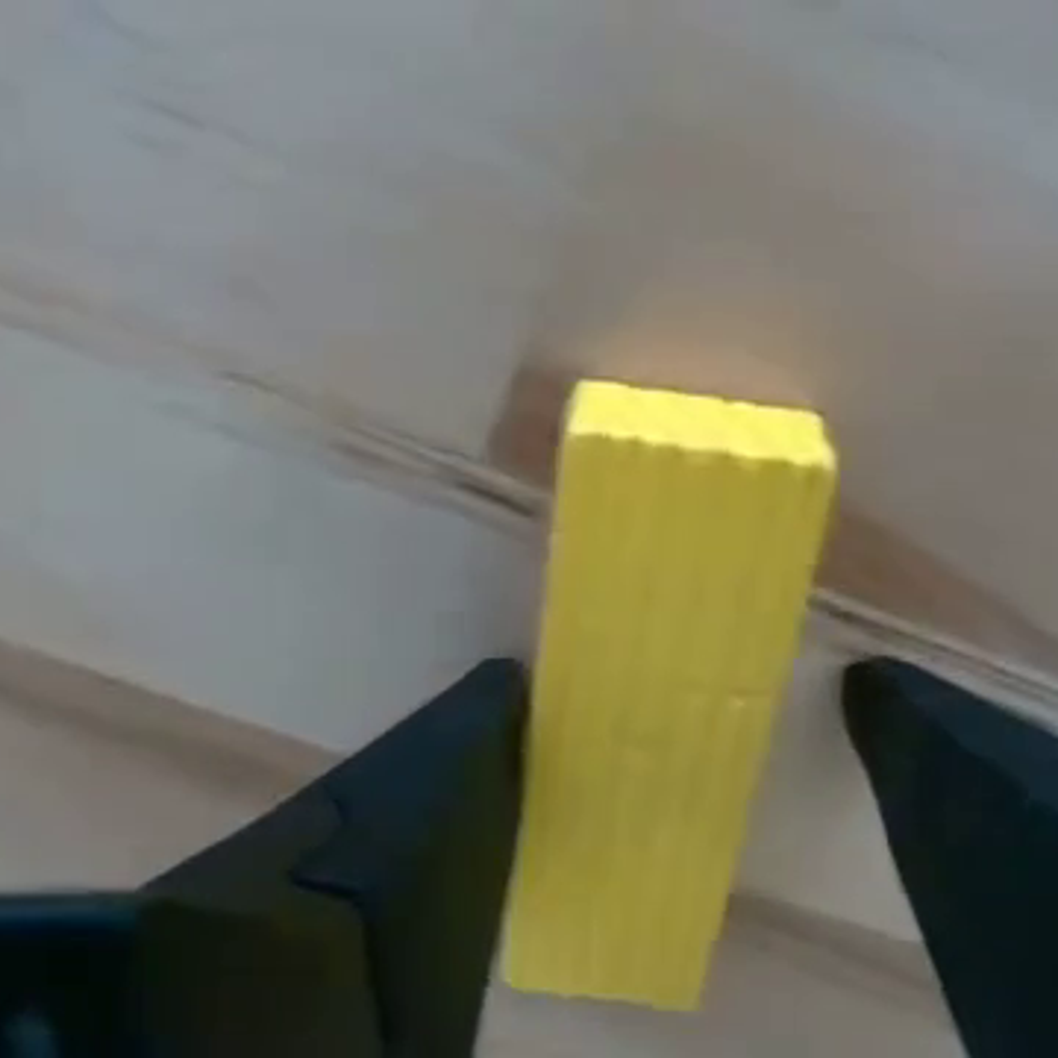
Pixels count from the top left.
[request] How wide does the hand have to open to take the yellow block?
a. 21 millimeters b. 10 millimeters
[reply] a. 21 millimeters
